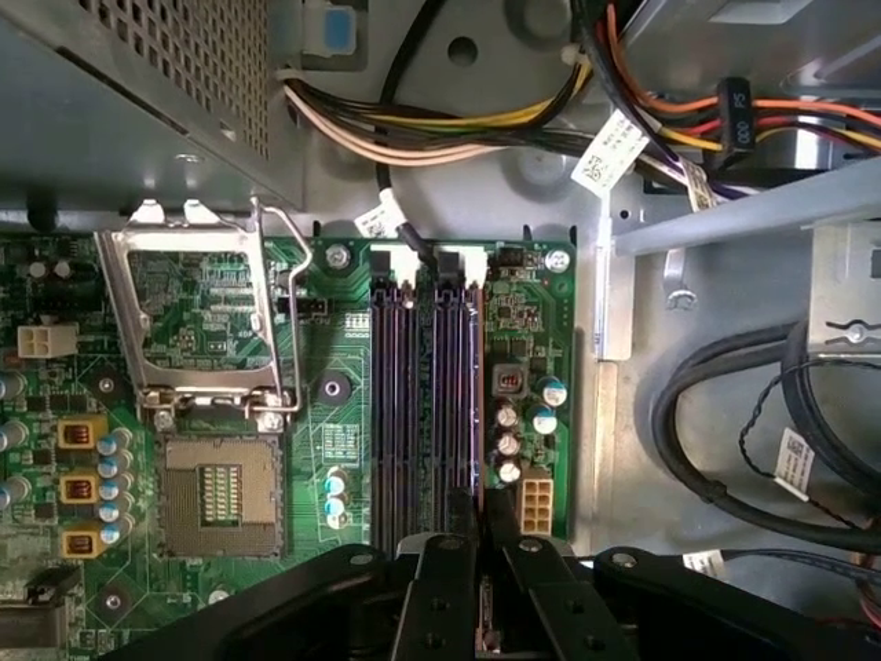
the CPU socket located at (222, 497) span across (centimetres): 4.0
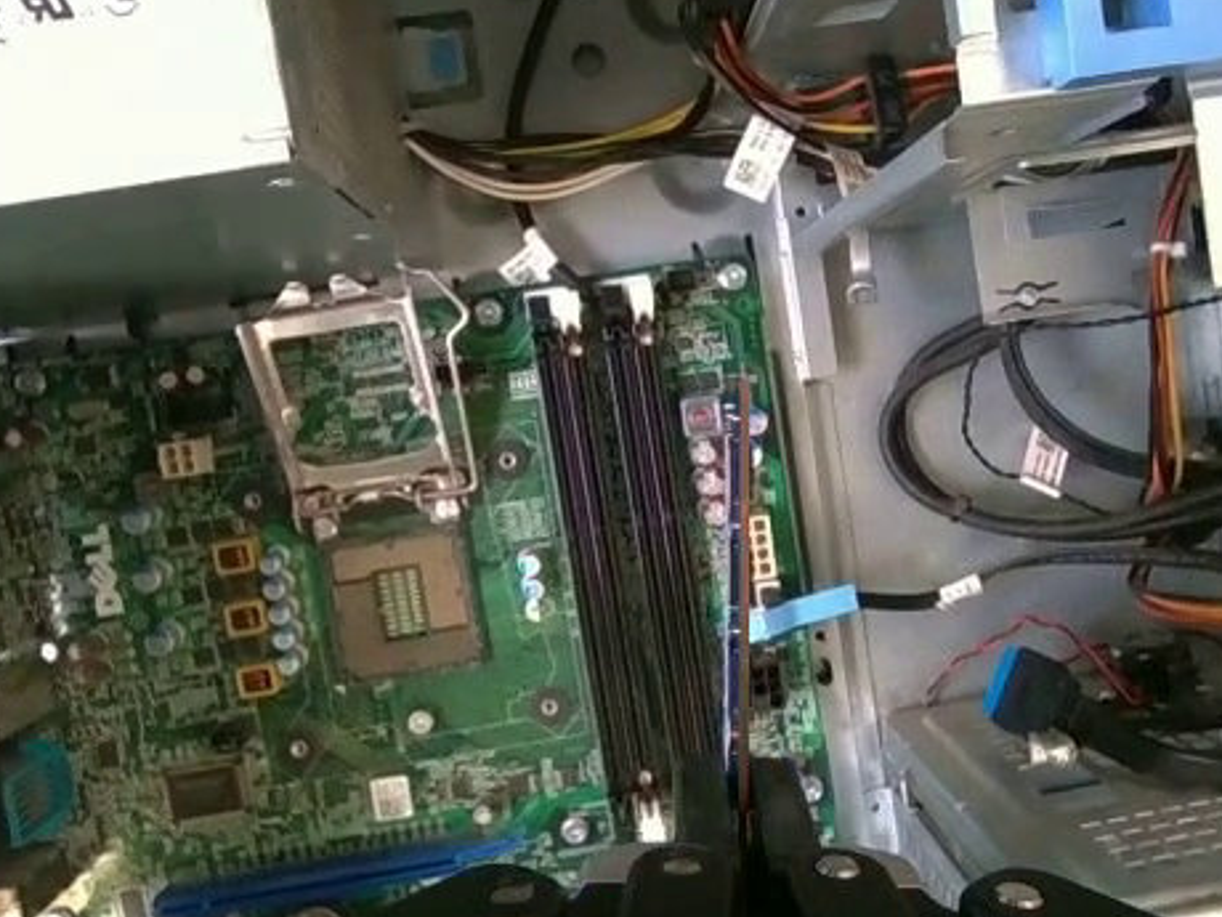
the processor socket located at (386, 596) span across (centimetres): 3.9
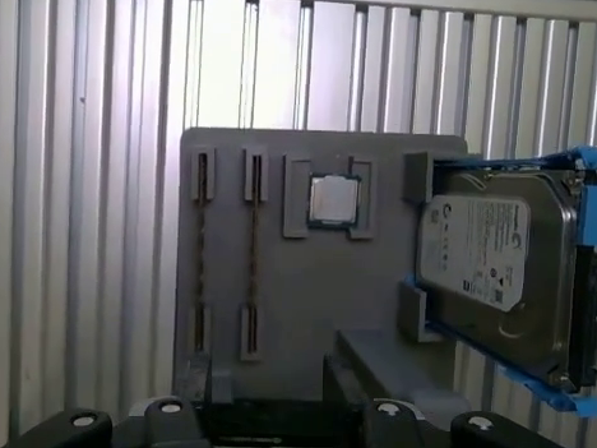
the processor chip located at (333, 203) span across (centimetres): 3.3
